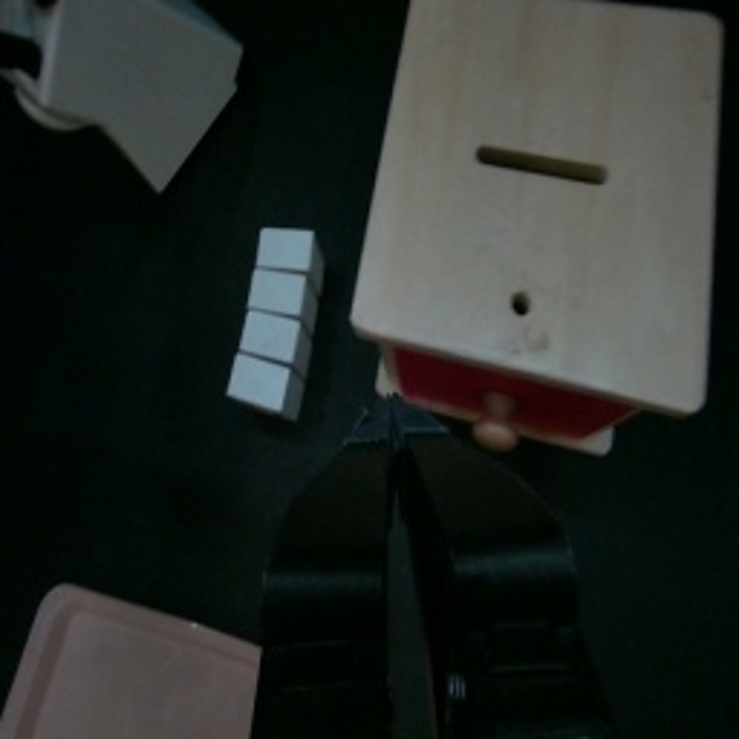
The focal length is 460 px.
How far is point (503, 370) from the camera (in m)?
0.201
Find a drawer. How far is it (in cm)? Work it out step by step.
Pixel: (547, 203)
Endpoints: (371, 208), (710, 236)
Size in pixels = sqrt((710 - 371)**2 + (236 - 208)**2) = 340 px
Actual size ~ 14.9 cm
Distance from the camera = focal length * actual size / size in pixels = 460 * 14.9 / 340 = 20.2 cm
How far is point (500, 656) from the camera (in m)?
0.071
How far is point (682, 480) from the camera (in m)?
0.276
